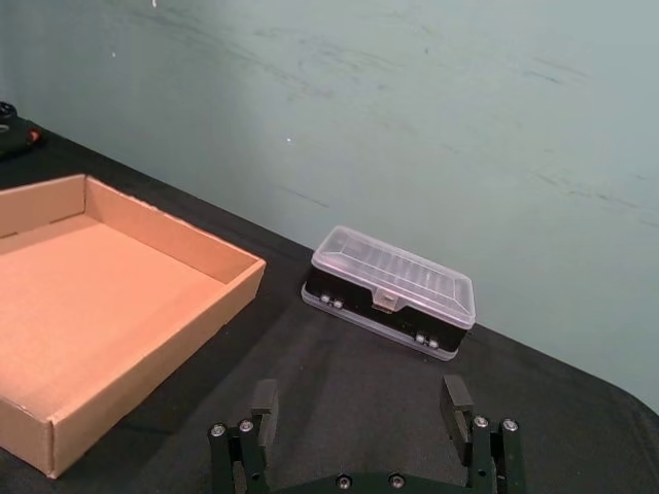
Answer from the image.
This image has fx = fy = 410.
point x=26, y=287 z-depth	11.4 inches.
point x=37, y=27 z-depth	33.2 inches.
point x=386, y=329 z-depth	14.6 inches.
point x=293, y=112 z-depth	28.1 inches.
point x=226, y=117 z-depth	30.1 inches.
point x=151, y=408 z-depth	9.5 inches.
